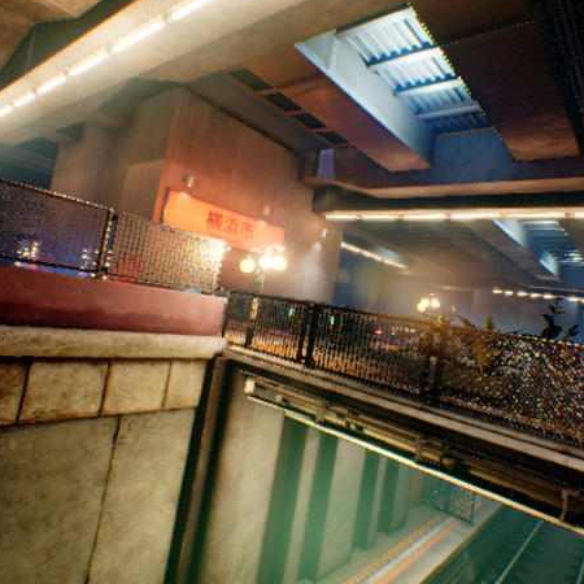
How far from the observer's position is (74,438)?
7.40 m

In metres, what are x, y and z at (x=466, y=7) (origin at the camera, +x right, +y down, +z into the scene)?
(3.61, -5.88, 8.00)

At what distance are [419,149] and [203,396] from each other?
12.6 m

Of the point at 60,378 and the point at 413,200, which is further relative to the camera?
the point at 413,200

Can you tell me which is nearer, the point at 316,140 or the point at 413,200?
the point at 413,200

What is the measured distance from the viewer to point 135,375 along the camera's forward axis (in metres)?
8.00

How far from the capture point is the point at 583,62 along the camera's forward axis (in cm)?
1108

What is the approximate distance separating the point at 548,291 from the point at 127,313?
150 feet

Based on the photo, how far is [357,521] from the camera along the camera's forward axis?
13.6 metres

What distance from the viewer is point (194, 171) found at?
17630mm

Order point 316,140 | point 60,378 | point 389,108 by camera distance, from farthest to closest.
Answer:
point 316,140 → point 389,108 → point 60,378

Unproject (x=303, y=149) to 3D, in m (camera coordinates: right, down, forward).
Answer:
(0.67, -7.79, 22.28)

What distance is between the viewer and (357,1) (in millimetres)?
7436

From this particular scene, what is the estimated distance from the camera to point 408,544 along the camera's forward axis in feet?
45.9

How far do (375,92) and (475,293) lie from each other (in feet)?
159

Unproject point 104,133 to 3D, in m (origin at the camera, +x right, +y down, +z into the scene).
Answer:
(-9.19, -7.94, 21.07)

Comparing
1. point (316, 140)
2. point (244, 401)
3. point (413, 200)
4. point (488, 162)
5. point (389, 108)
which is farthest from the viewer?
point (316, 140)

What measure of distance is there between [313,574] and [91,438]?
7.68 m

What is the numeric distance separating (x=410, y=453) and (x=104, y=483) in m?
5.69

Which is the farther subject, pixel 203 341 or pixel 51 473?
pixel 203 341

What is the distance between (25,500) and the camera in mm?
6988

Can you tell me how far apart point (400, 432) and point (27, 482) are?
232 inches

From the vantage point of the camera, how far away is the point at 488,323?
297 inches
